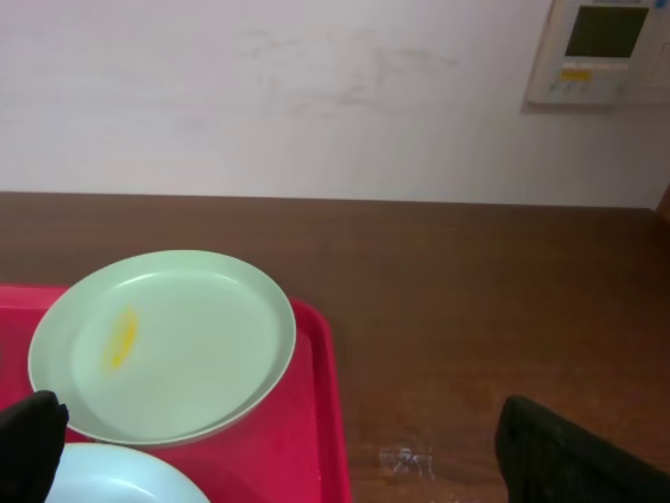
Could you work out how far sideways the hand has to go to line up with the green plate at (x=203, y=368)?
2.2 in to the left.
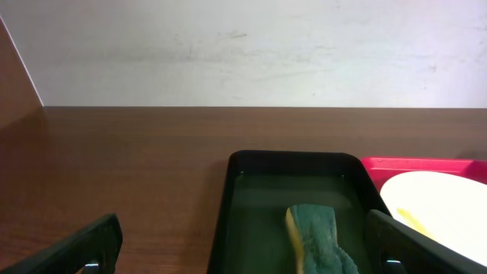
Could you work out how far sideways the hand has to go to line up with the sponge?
2.9 in to the right.
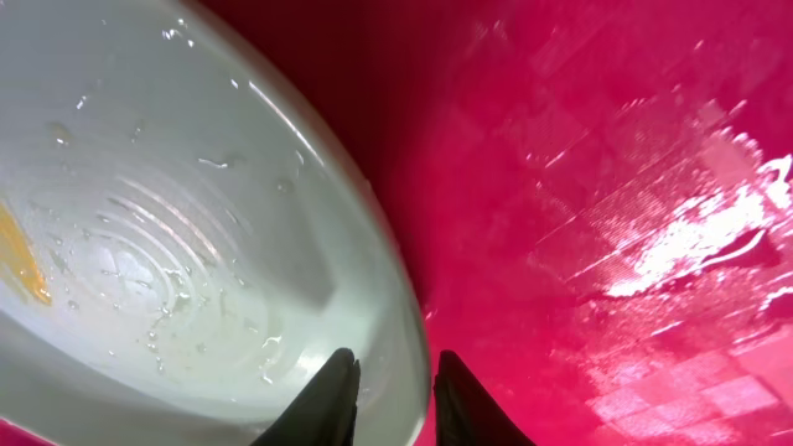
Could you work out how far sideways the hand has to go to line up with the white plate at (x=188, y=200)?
1.9 in to the left.
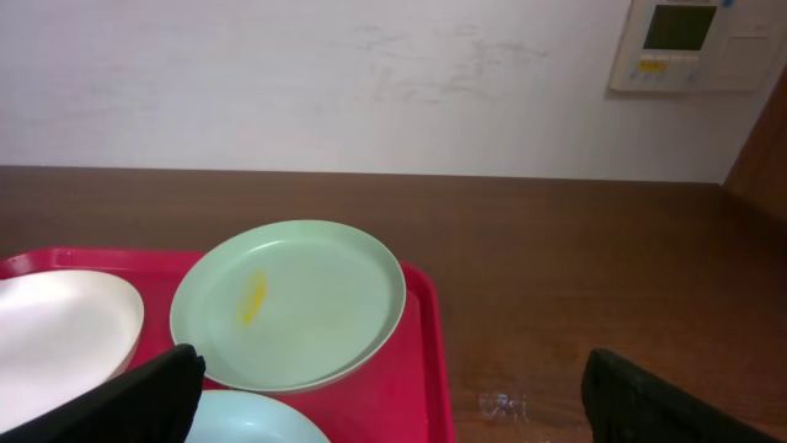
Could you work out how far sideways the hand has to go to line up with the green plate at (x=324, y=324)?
2.2 in to the left.
